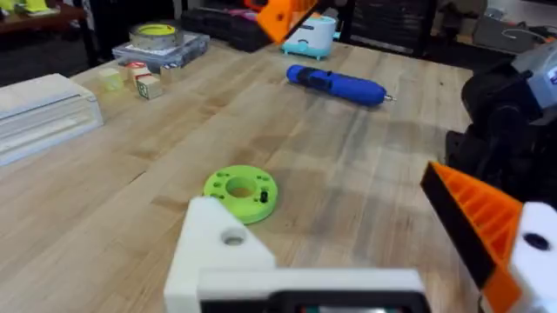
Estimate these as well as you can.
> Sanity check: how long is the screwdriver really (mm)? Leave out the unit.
228
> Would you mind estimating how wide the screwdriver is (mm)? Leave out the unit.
43
